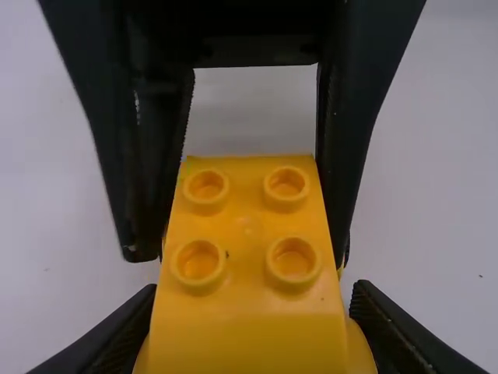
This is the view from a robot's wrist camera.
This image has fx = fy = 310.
From fingertips to the yellow block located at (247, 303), what's the distance?
4.4 cm
